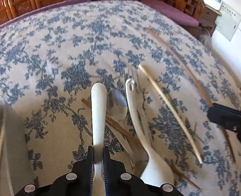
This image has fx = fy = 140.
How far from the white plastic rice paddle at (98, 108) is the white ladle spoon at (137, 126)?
3 inches
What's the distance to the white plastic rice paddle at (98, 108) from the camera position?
4 inches
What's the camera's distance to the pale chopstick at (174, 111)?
8 inches
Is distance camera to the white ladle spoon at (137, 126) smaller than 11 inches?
yep
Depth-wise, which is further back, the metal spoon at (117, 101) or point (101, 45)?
point (101, 45)
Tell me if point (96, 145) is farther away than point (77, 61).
nope
